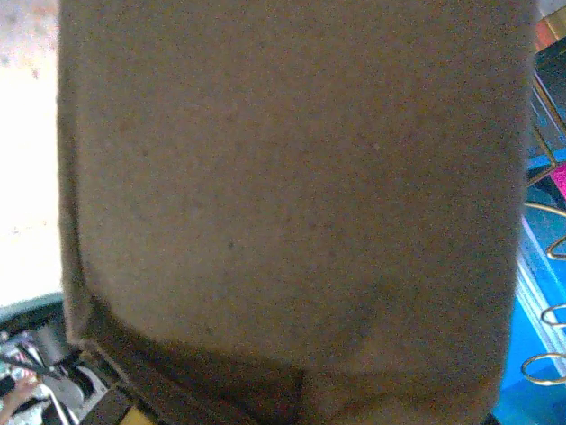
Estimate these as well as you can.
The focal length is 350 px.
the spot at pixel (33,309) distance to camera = 0.41m
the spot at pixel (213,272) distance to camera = 0.07m
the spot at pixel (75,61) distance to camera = 0.07m
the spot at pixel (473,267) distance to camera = 0.06m
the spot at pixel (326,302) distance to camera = 0.06m
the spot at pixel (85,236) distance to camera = 0.07m
